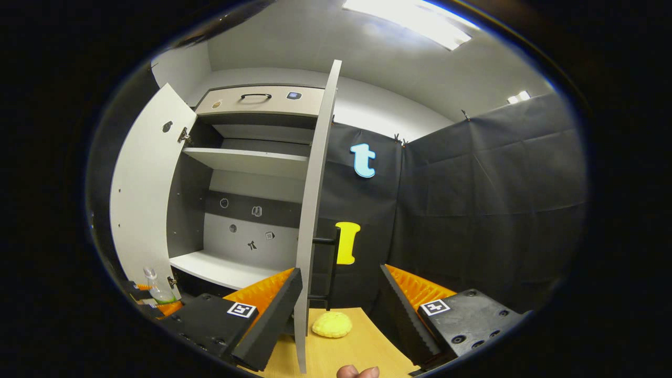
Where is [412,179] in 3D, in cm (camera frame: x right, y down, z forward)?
(53.5, -10.6, 110.8)

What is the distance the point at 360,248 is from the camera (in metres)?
1.064

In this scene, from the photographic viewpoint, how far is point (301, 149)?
0.770 meters

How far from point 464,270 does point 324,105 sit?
0.924 meters

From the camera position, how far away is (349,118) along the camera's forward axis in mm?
1496

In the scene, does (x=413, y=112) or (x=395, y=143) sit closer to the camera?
(x=395, y=143)

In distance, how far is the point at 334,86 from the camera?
21.4 cm

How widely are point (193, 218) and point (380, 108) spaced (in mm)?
2208

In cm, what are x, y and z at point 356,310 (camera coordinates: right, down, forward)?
(10.8, 74.3, 72.3)

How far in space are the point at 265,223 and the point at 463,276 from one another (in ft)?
3.307

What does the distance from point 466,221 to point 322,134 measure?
33.09 inches

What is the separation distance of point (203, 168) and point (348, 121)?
1276mm

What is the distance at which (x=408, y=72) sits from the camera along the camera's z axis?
5.142ft

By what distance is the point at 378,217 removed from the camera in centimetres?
114.1

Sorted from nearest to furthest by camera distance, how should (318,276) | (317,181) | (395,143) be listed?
(317,181), (318,276), (395,143)

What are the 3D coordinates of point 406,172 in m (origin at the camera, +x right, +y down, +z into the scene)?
(0.522, -0.176, 1.189)

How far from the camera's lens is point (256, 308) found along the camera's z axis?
0.066m

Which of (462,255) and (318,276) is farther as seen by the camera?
(318,276)

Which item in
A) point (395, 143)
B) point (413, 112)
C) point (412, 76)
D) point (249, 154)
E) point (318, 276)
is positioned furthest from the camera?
point (413, 112)

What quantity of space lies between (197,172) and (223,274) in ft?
1.555

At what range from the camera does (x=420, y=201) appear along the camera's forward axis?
994 mm

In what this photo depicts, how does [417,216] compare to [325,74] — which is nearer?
[417,216]

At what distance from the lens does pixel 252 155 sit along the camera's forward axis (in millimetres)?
439
